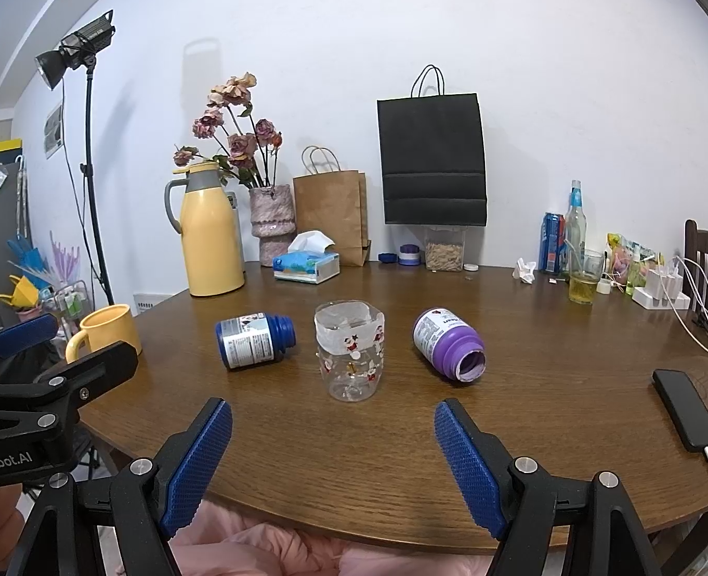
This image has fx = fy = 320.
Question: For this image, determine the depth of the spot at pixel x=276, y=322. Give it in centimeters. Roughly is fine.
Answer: 39

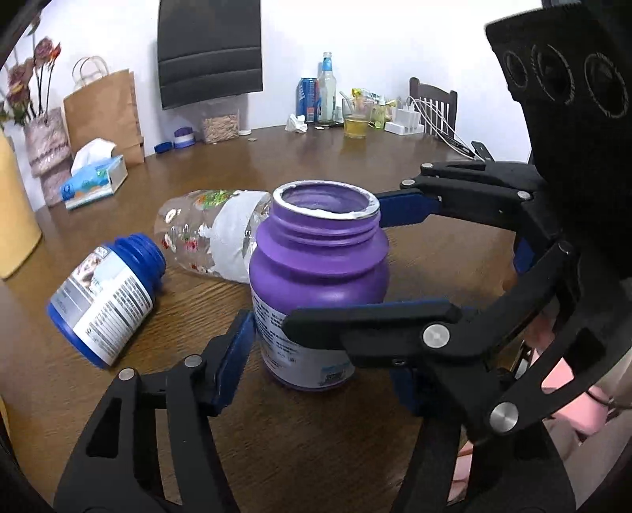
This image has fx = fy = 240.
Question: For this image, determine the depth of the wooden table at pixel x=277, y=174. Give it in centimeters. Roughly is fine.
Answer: 37

